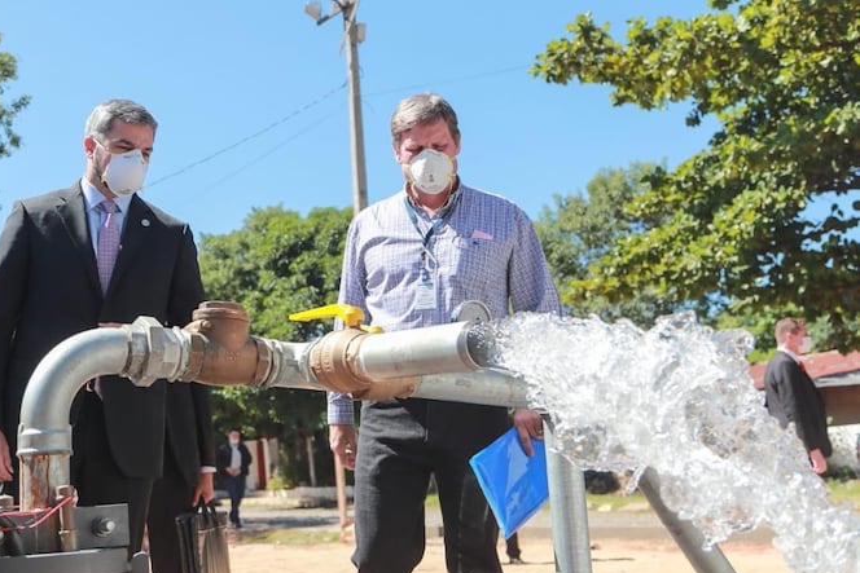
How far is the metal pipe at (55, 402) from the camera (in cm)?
187.6
